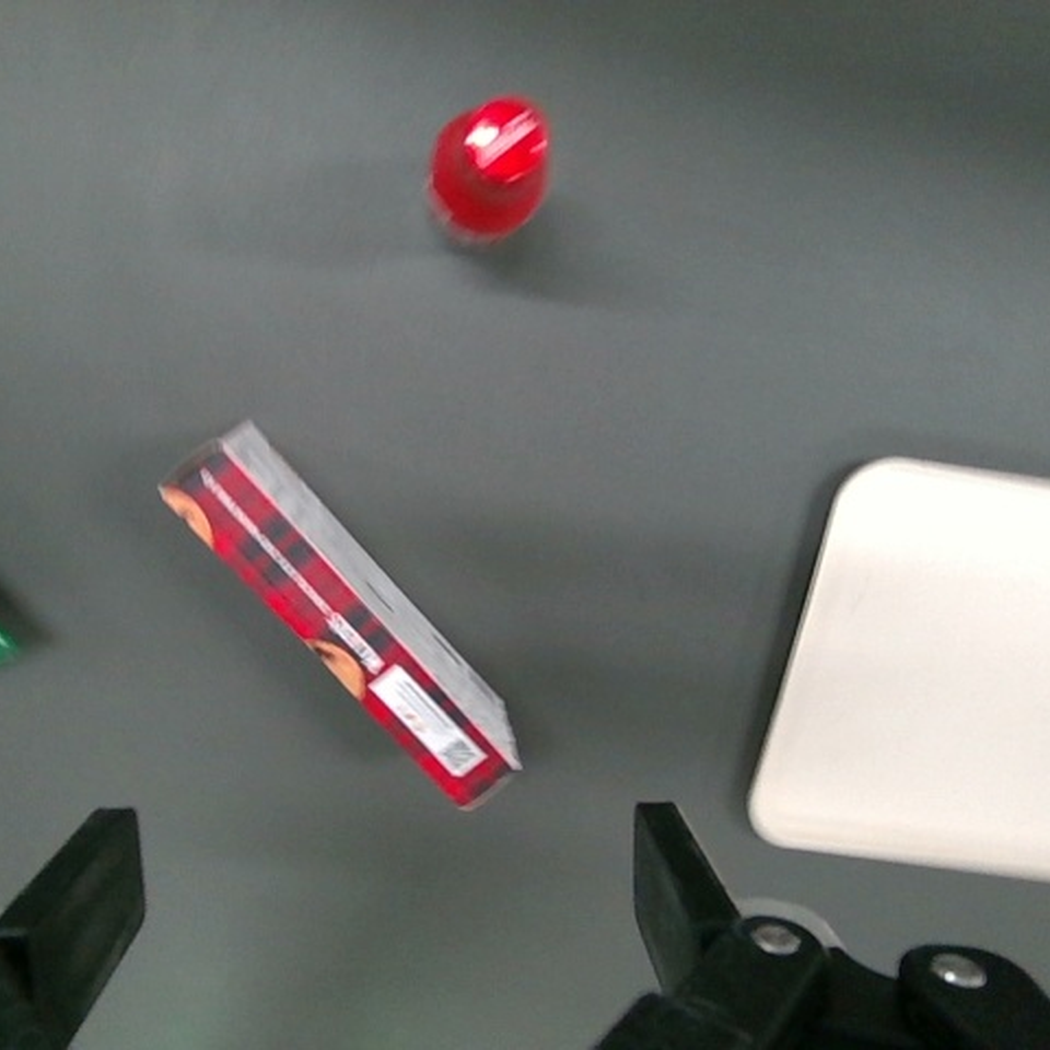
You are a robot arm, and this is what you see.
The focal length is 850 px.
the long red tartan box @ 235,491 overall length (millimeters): 237
